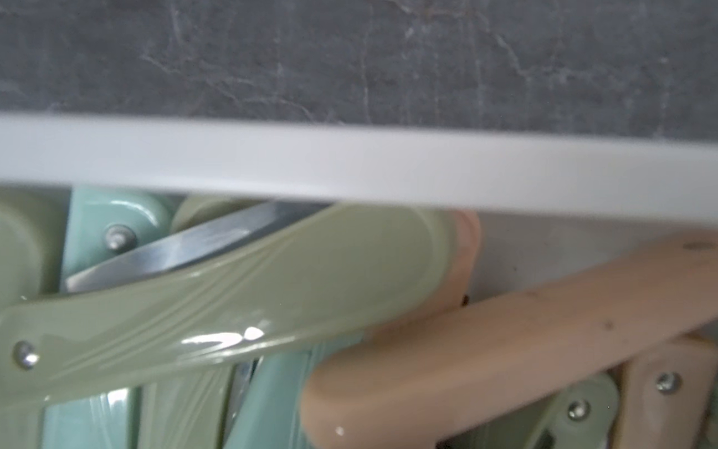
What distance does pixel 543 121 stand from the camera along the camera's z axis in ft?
0.29

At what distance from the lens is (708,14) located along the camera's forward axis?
78mm

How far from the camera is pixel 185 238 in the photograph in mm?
82

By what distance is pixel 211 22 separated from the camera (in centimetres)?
9.6

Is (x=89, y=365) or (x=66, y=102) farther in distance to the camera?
(x=66, y=102)

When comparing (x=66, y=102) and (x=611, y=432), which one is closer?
(x=611, y=432)

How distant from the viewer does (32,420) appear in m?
0.10

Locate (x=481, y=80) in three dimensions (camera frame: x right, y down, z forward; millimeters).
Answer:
(31, -33, 89)

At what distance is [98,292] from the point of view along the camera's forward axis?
83 millimetres

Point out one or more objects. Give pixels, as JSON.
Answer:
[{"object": "pink fruit knife", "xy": [530, 336]}]

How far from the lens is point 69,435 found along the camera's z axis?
0.324 feet

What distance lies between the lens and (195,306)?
0.08 m

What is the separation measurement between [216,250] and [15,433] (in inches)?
2.86

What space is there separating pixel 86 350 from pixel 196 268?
0.106 feet

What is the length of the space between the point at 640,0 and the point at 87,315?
0.14 meters

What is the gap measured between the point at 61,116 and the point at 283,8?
0.224 feet

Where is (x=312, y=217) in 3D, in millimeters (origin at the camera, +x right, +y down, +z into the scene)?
(-9, -1, 72)
